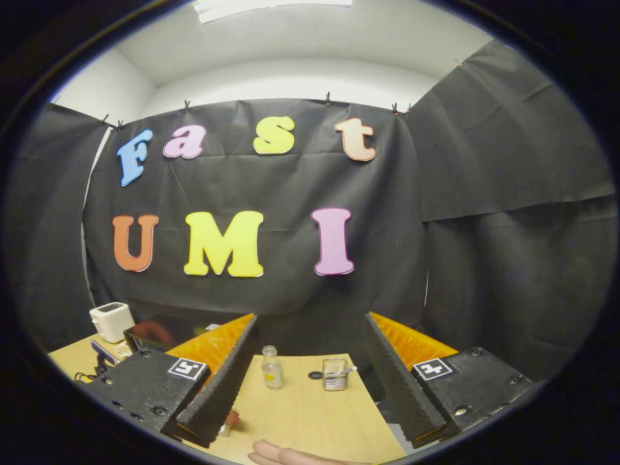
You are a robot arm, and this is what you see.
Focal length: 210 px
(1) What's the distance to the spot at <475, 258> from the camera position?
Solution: About 54.4 cm
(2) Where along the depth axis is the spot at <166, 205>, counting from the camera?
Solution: About 76.4 cm
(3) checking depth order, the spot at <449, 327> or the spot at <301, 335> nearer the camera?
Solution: The spot at <449, 327>
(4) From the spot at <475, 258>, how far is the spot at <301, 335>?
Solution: About 76.2 cm
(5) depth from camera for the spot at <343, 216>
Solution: About 84.0 cm
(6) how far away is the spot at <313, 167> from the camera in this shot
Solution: About 85.4 cm
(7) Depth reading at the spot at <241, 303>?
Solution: About 77.4 cm
